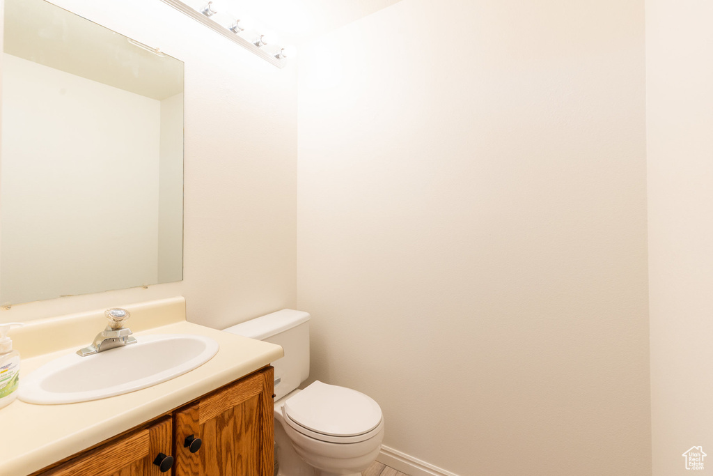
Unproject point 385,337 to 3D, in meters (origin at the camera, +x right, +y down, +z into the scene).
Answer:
(0.15, 0.52, 1.68)

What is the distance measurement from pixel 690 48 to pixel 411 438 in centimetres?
176

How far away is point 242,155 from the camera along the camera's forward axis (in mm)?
1616

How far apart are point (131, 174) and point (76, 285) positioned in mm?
429

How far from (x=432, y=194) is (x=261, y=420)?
116cm

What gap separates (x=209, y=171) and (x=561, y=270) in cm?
156

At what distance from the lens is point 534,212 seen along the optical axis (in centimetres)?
133

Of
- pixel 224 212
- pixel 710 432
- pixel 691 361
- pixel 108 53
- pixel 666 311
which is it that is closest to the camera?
pixel 710 432

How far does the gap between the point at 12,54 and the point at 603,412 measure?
231cm

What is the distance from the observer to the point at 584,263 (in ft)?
4.09

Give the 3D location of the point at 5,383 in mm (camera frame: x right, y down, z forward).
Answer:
(-756, 314, 691)

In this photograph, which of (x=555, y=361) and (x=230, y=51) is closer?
(x=555, y=361)

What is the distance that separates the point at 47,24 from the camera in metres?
1.02

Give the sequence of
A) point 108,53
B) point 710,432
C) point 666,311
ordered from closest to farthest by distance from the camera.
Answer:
point 710,432 → point 666,311 → point 108,53

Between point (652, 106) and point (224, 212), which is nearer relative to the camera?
point (652, 106)

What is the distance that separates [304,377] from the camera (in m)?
1.70

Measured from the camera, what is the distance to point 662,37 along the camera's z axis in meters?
0.94

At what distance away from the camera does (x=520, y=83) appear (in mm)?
1352

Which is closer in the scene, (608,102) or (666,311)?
(666,311)

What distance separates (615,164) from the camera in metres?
1.19

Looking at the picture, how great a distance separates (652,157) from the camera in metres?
1.08

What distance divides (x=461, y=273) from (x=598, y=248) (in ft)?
1.71

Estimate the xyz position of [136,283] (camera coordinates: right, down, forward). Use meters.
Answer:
(-0.83, 0.17, 1.21)
